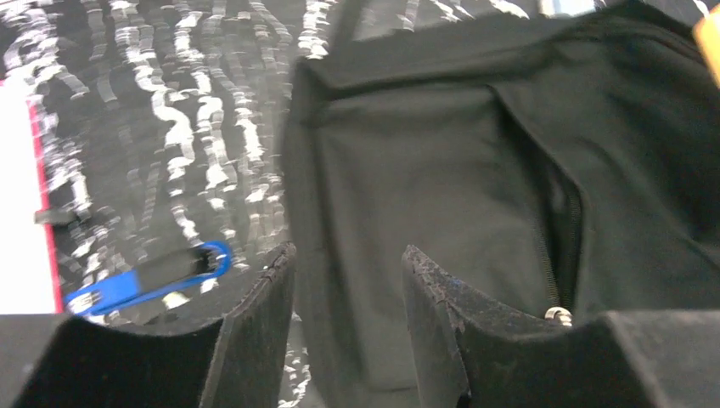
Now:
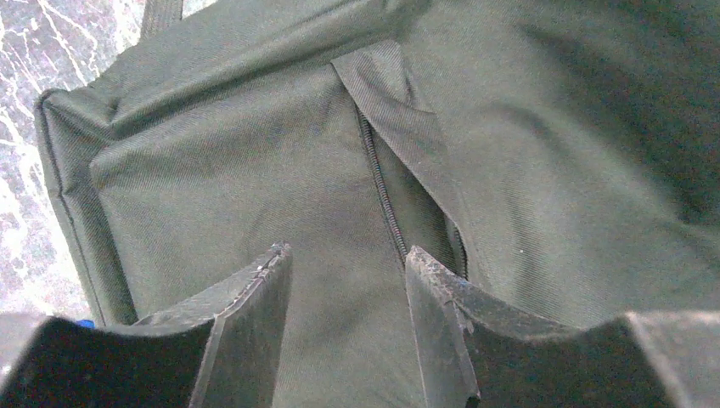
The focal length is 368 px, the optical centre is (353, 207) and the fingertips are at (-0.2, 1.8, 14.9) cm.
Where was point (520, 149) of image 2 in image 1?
[594, 169]
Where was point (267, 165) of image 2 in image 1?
[431, 140]
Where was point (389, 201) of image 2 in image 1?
[507, 182]
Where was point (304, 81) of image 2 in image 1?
[467, 92]
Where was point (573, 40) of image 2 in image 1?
[642, 107]
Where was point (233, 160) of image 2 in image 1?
[410, 131]
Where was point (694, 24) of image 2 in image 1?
out of view
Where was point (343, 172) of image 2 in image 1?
[478, 157]
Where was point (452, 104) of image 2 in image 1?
[554, 131]
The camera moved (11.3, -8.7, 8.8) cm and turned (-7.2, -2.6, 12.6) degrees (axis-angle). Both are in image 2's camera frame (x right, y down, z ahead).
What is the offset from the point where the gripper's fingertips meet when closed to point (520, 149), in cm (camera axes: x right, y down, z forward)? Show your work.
Same point in image 1: (594, 169)
Lens distortion: small
Corrected for the turn = (594, 169) rotated by (7.2, 2.6, -12.6) degrees = (606, 62)
Shift in y = 62 − 149 = -87 px
Pixels from centre = 62 − 207 = -145 px
Depth = (focal length × move down − pixels from centre × move ahead) / shift = (368 × (-8.7) − (-145) × 8.8) / (-87) = (-3201.6 − (-1276)) / (-87) = -1925.6 / (-87) = 22.1 cm
Right of the camera = (x − centre x) × depth / focal length = (520 − 353) × 22.1 / 368 = 10.0 cm
Down from the camera = (y − centre y) × depth / focal length = (149 − 207) × 22.1 / 368 = -3.5 cm
From the fingertips = (right, down, depth) − fingertips = (10.0, -3.5, 22.1) − (-0.2, 1.8, 14.9) = (10.2, -5.3, 7.2) cm
Is that point where the fingertips would close? no
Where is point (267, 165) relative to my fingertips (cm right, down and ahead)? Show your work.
Same point in image 1: (431, 140)
Lens distortion: small
Corrected for the turn = (431, 140) rotated by (7.2, 2.6, -12.6) degrees = (429, 72)
Shift in x = 429 − 267 = 162 px
Pixels from centre = 429 − 353 = 76 px
Depth = (focal length × move right − pixels from centre × move ahead) / shift = (368 × 11.3 − 76 × 8.8) / 162 = (4158.4 − 668.8) / 162 = 3489.6 / 162 = 21.5 cm
Right of the camera = (x − centre x) × depth / focal length = (267 − 353) × 21.5 / 368 = -5.0 cm
Down from the camera = (y − centre y) × depth / focal length = (165 − 207) × 21.5 / 368 = -2.5 cm
From the fingertips = (right, down, depth) − fingertips = (-5.0, -2.5, 21.5) − (-0.2, 1.8, 14.9) = (-4.8, -4.3, 6.6) cm
Is that point where the fingertips would close? no
